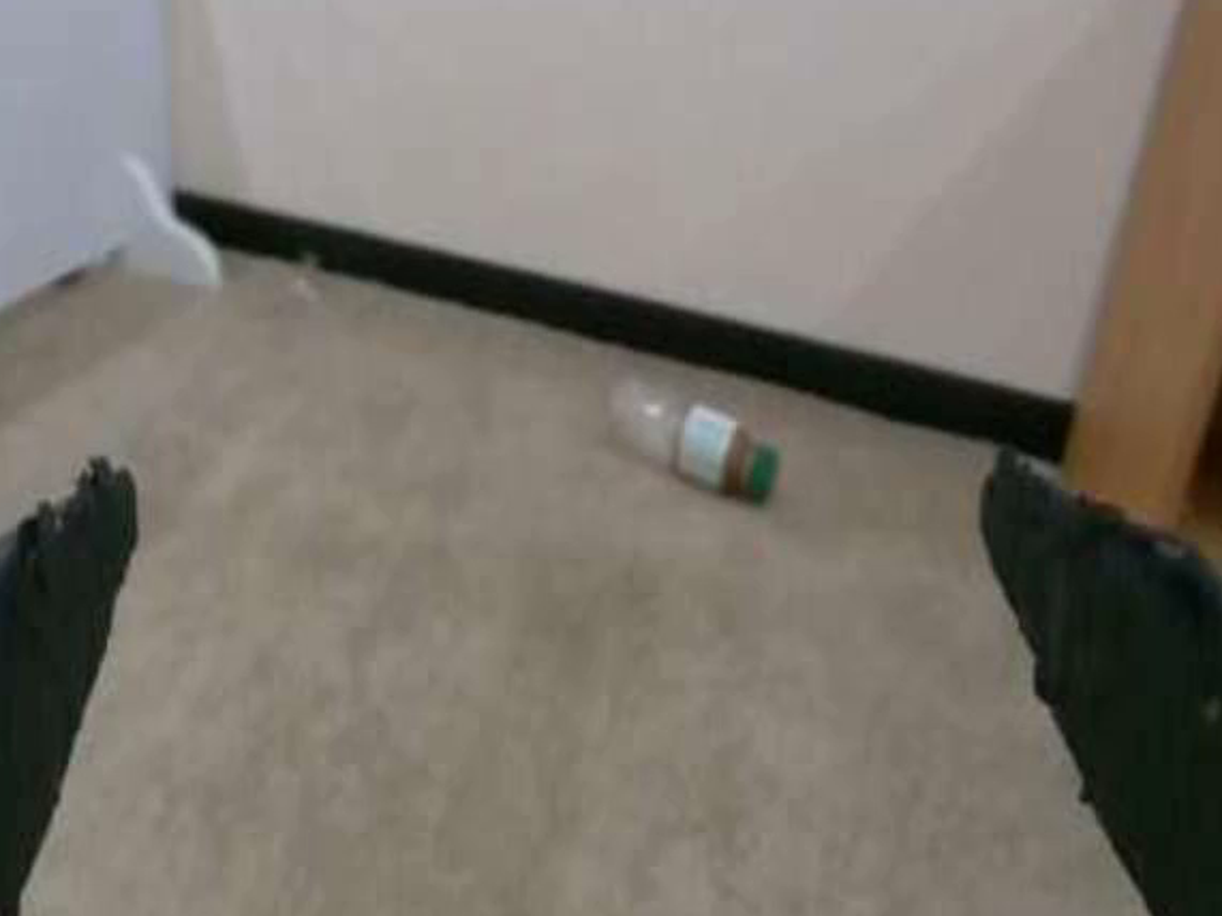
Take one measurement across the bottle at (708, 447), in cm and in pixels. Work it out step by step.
Physical size: about 18.0 cm
Edges: (611, 407), (775, 475)
Size in pixels = sqrt((775 - 611)^2 + (475 - 407)^2) = 178 px
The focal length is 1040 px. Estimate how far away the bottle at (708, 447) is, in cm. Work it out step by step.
Distance from the camera = focal length * physical size / size in pixels = 1040 * 18.0 / 178 = 105.2 cm
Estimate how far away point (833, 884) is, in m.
0.632
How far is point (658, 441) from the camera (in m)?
1.037
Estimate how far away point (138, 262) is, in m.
1.301
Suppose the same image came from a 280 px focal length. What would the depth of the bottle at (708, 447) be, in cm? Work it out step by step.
Distance from the camera = focal length * physical size / size in pixels = 280 * 18.0 / 178 = 28.3 cm
